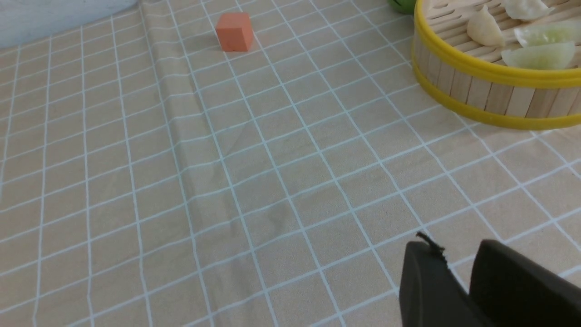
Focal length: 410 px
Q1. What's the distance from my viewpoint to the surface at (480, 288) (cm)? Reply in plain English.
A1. Looking through the camera, the surface at (480, 288) is about 11.1 cm away.

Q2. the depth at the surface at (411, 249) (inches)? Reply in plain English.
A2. The range from the camera to the surface at (411, 249) is 4.3 in.

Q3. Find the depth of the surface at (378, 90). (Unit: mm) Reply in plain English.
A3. The distance between the lens and the surface at (378, 90) is 462 mm.

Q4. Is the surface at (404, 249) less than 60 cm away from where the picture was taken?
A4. Yes

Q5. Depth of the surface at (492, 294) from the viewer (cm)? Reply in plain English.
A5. The camera sees the surface at (492, 294) at a depth of 10.5 cm.

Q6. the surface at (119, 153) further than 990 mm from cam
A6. No

